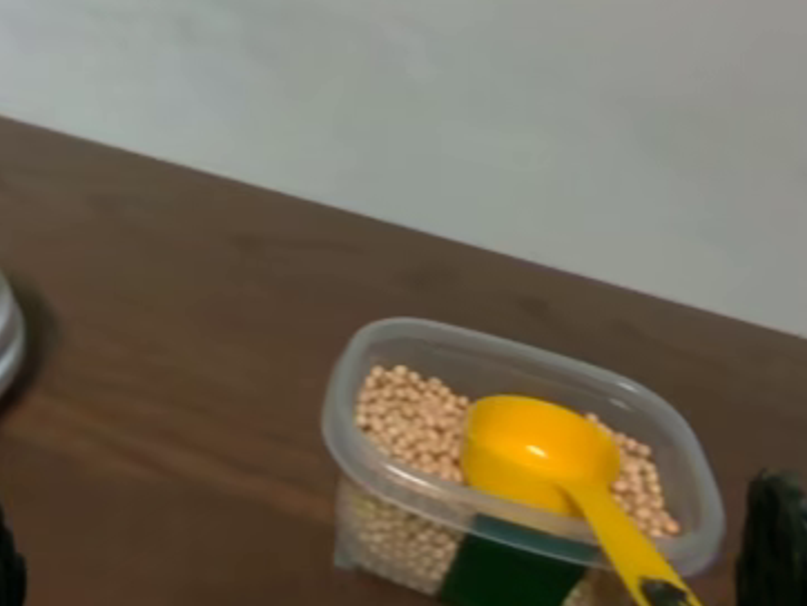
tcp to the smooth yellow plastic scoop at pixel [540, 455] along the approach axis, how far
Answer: ~17.2 centimetres
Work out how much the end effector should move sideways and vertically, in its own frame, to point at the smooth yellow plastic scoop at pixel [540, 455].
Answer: right: 7.1 centimetres, down: 10.6 centimetres
